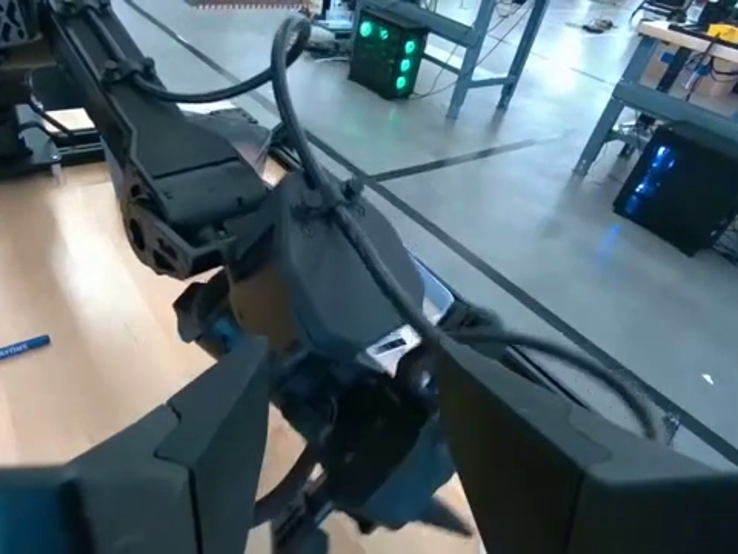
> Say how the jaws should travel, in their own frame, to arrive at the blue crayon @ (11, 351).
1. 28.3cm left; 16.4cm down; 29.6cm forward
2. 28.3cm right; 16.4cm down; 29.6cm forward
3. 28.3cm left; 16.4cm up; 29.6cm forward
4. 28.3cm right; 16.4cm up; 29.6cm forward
1
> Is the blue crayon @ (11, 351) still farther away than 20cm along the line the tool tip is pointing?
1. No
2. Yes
2
